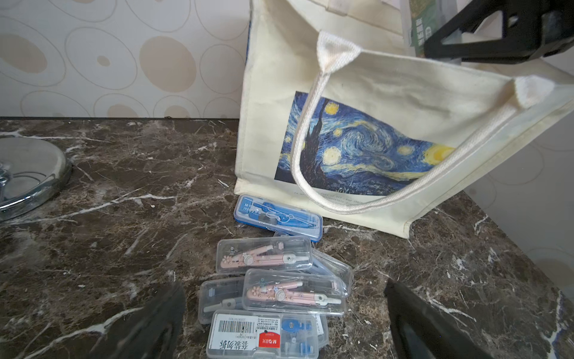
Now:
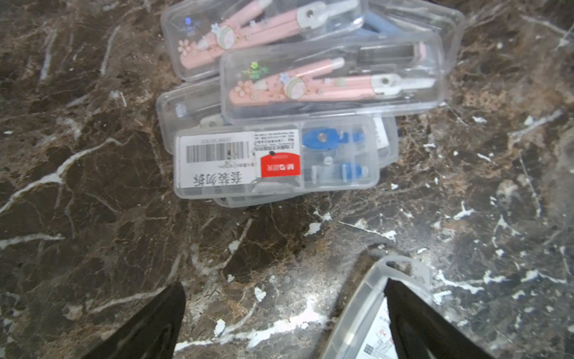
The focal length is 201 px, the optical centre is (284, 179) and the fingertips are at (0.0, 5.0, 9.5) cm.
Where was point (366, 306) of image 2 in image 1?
out of view
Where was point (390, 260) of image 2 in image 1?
out of view
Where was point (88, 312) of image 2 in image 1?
out of view
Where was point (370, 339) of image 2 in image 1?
out of view
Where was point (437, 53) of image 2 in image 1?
[341, 288]
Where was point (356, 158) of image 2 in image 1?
[307, 340]
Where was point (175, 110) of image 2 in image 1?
[208, 291]
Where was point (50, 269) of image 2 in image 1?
out of view
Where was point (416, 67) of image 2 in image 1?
[332, 293]
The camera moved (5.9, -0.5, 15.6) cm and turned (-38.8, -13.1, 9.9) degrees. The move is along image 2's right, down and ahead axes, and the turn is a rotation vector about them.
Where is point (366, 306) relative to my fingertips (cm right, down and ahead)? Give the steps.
Same point in image 1: out of view, so can't triangulate
Depth: about 13.3 cm
Right of the camera: about 5.4 cm
Down from the camera: about 7.9 cm
From the fingertips = (right, down, depth) - fingertips = (5.4, 7.9, 13.3) - (0.0, 5.0, 9.5) = (5.4, 2.9, 3.8) cm
Would the fingertips close on that exact spot? no
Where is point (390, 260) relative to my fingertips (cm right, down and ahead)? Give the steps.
Same point in image 1: out of view, so can't triangulate
Depth: about 14.4 cm
Right of the camera: about 7.6 cm
Down from the camera: about 5.4 cm
From the fingertips = (right, down, depth) - fingertips = (7.6, 5.4, 14.4) - (0.0, 5.0, 9.5) = (7.6, 0.4, 4.9) cm
Would the fingertips close on that exact spot? no
